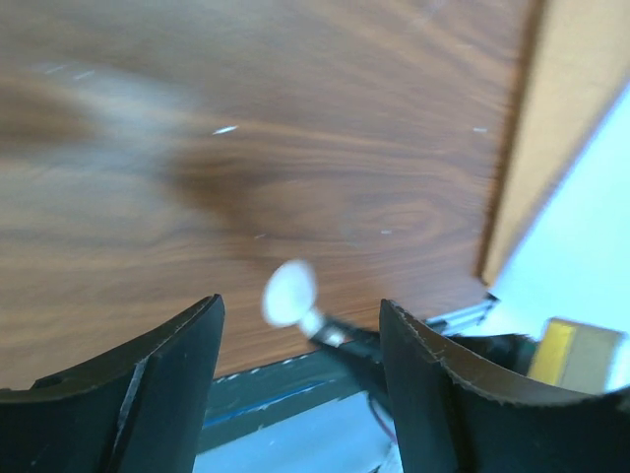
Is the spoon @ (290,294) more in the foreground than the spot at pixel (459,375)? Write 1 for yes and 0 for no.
0
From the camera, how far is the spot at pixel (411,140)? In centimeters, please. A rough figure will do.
33cm
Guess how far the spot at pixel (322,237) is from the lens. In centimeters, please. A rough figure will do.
33cm
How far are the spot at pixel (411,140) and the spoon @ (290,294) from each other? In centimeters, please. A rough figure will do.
20cm
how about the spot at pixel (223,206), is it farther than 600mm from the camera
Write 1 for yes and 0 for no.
0
